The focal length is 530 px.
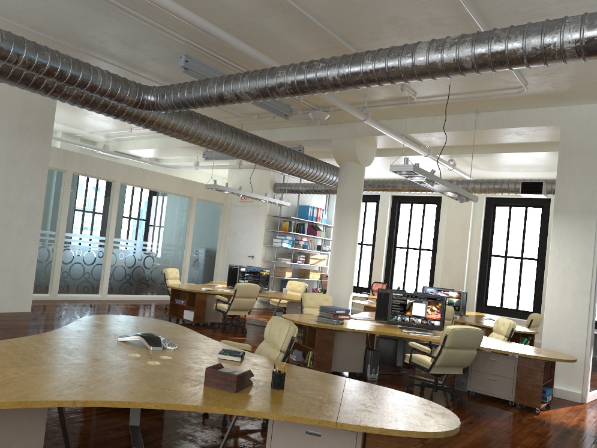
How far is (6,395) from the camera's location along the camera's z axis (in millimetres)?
2563

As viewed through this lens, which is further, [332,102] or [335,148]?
[335,148]

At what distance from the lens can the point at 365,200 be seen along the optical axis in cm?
1876

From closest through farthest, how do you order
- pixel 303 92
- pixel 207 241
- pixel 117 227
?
1. pixel 303 92
2. pixel 117 227
3. pixel 207 241

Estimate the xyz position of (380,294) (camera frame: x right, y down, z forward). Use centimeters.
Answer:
(125, 111, 884)

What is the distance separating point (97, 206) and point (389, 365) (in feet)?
25.0

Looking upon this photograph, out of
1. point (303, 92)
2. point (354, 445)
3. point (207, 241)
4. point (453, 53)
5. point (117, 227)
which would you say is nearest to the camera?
point (354, 445)

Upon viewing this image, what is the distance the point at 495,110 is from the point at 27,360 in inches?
340

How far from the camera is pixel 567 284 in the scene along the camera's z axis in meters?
8.99

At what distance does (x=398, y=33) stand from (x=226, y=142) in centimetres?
347

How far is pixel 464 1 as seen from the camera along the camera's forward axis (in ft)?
19.1

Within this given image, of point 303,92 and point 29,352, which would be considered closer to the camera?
point 29,352

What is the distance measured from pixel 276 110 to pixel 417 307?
416 cm

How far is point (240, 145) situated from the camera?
944 cm

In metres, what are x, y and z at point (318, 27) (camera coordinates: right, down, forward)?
(0.23, -2.39, 6.67)

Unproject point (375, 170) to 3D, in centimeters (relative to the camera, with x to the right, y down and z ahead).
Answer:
(223, -158, 1662)

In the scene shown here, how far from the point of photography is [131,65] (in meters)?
8.35

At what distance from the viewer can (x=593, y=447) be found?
635 centimetres

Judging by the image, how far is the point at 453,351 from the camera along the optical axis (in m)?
7.20

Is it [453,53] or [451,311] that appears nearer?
[453,53]

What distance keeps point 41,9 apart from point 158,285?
929 cm

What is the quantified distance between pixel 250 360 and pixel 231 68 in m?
5.26

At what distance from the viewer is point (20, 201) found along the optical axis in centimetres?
911
